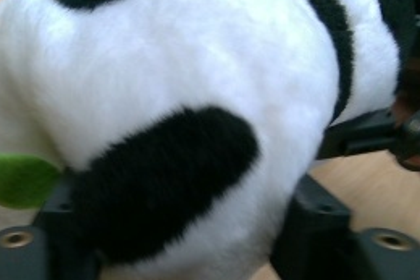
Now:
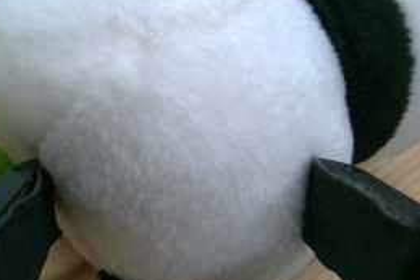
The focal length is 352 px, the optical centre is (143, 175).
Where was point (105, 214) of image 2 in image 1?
moved
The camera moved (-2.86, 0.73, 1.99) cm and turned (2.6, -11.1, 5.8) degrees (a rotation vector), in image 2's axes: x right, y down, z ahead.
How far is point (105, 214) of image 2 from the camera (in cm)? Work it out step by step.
Match in image 1: it moved, so can't triangulate
Estimated depth ≈ 9.3 cm
